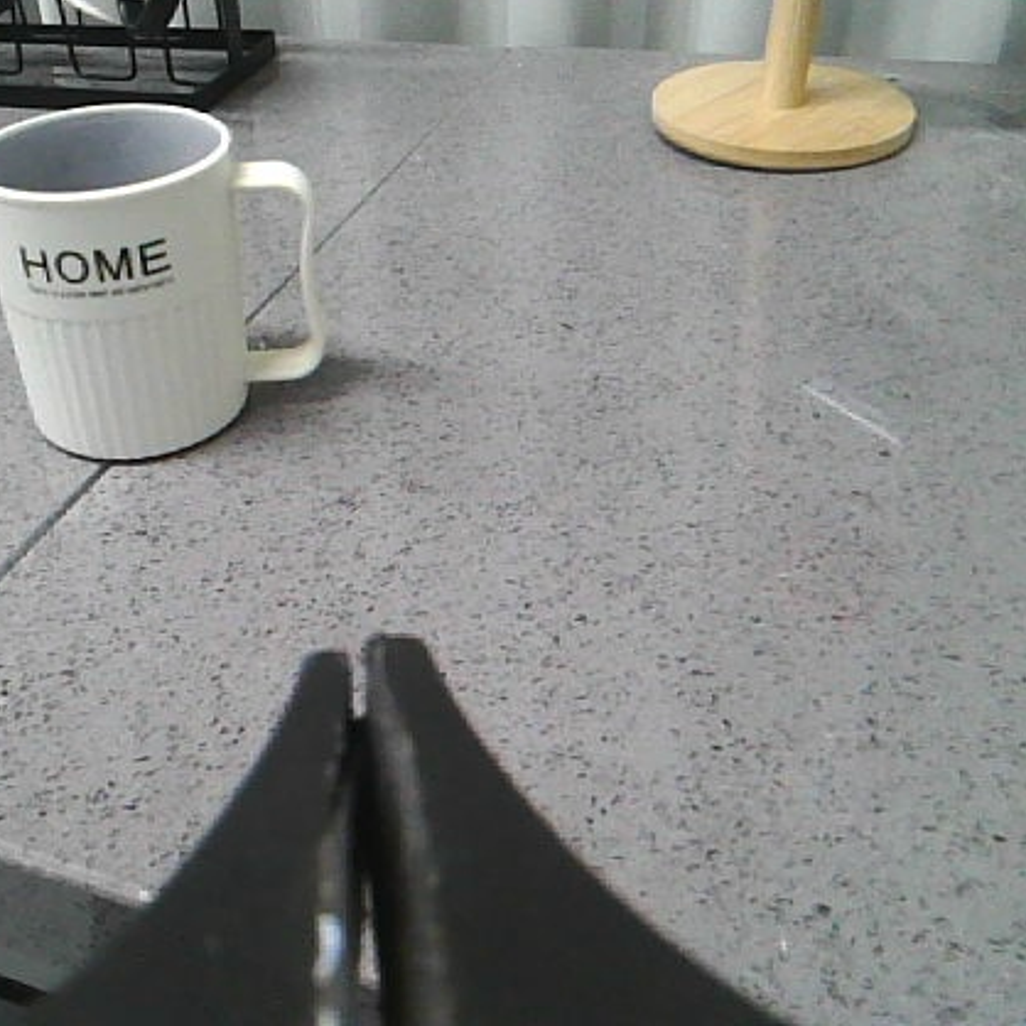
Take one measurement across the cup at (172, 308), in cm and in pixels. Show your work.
Actual size: about 11.5 cm
Opposite edges: (113, 105), (210, 435)
Apparent size = sqrt((210 - 113)^2 + (435 - 105)^2) = 344 px
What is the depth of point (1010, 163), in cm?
55.4
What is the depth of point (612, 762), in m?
0.27
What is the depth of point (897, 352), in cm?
41.8
